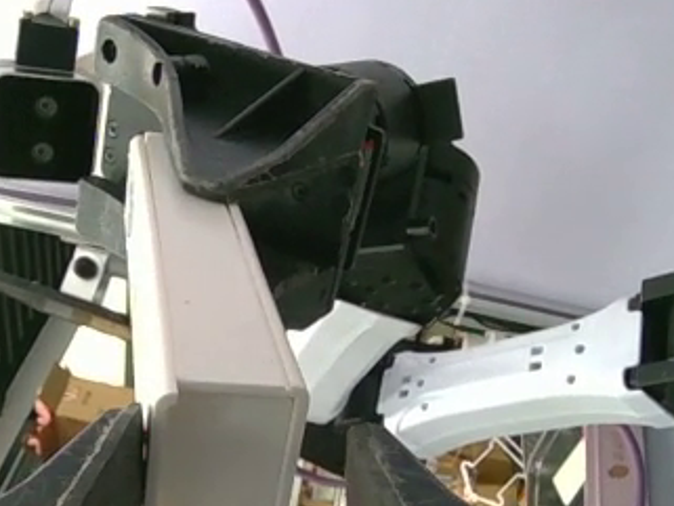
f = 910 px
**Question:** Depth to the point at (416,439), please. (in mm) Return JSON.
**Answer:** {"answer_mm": 608}

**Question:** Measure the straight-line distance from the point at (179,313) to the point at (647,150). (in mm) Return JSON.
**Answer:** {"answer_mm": 701}

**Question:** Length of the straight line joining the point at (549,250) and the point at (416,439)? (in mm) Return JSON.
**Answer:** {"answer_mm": 327}

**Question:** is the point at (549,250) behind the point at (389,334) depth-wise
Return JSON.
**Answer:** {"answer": true}

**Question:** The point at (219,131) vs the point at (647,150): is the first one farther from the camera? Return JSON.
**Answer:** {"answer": false}

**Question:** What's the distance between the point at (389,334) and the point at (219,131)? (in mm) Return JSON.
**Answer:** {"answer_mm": 288}

